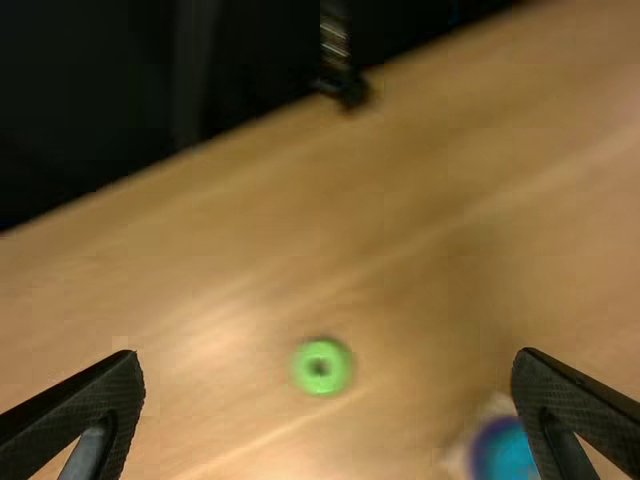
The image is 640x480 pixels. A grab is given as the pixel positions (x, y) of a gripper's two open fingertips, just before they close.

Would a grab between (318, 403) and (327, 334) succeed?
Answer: Yes

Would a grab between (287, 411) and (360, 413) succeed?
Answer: No

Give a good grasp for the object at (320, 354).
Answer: [[288, 368], [359, 368]]

